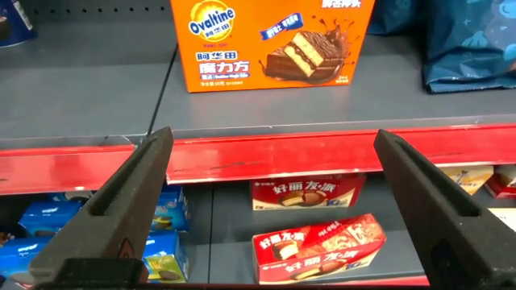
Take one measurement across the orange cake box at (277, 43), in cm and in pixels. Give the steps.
True size ~ 17.0 cm
Endpoints: (179, 46), (362, 41)
Size in the image = sqrt((362 - 179)**2 + (46 - 41)**2) = 183 px
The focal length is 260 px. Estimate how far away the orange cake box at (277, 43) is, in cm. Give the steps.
Depth = focal length * true size / size in the image = 260 * 17.0 / 183 = 24.2 cm
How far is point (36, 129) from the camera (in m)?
0.240
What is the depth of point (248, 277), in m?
0.509
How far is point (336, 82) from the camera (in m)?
0.279
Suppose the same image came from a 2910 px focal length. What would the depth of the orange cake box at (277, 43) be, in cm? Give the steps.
Depth = focal length * true size / size in the image = 2910 * 17.0 / 183 = 270.3 cm
